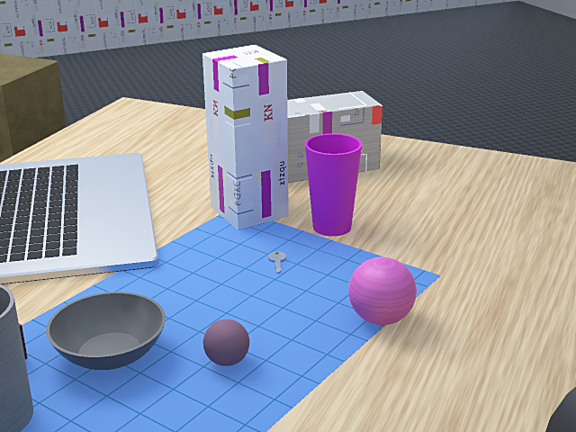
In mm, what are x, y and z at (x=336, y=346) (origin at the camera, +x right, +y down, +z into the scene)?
(46, 124, 826)

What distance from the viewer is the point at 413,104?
330.7cm

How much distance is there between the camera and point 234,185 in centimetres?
102.0

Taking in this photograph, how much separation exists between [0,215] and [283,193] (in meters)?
0.347

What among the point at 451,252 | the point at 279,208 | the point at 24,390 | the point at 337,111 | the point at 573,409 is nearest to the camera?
the point at 573,409

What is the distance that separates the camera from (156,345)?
0.830 meters

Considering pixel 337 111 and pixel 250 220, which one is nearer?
pixel 250 220

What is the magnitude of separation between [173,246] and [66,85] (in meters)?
2.736

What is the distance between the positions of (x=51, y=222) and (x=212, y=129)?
0.223 metres

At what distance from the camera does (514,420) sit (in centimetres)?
72.7

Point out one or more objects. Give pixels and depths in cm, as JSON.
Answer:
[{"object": "cup", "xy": [332, 181], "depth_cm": 98.8}, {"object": "laptop", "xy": [75, 218], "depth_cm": 104.9}]

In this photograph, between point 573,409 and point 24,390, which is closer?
point 573,409

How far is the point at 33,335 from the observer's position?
0.846 meters

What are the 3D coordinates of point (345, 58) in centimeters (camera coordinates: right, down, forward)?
(25.6, -70.3, 387.1)

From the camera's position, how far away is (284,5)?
4324 mm

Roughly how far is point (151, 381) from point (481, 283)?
0.371 metres

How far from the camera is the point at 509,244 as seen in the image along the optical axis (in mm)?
1005

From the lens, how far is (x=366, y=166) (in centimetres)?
119.6
